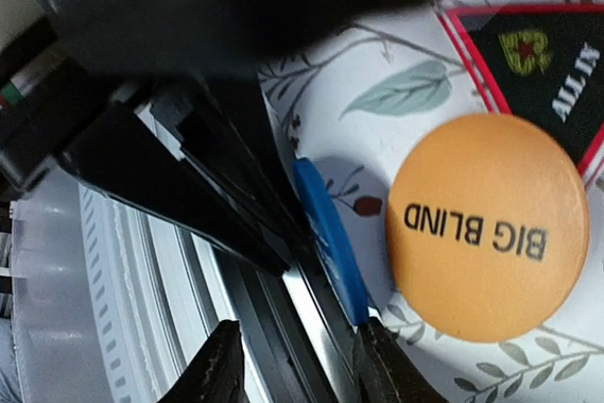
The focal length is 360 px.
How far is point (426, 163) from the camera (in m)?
0.08
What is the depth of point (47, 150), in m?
0.07
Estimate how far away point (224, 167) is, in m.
0.12
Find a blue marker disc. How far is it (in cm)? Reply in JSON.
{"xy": [335, 249], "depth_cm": 8.6}
